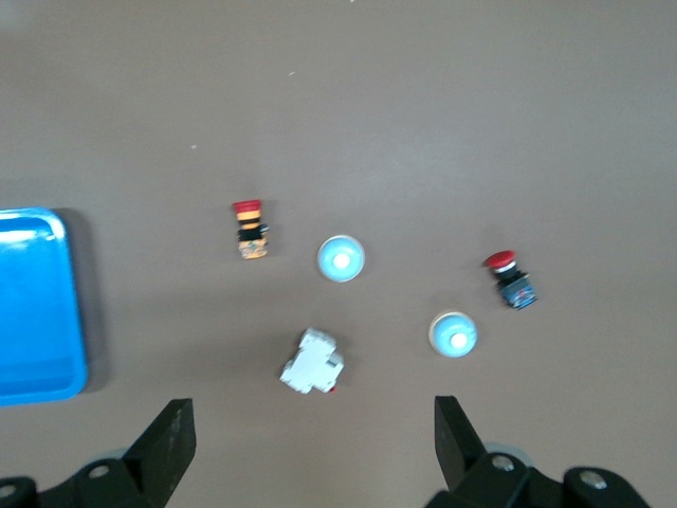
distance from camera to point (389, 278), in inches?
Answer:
23.0 inches
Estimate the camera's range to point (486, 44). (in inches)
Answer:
21.9 inches
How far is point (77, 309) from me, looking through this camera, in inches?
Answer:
21.7 inches
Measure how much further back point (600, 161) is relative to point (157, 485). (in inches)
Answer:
17.9 inches
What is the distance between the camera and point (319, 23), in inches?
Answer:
21.6 inches
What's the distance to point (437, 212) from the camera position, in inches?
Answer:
22.7 inches
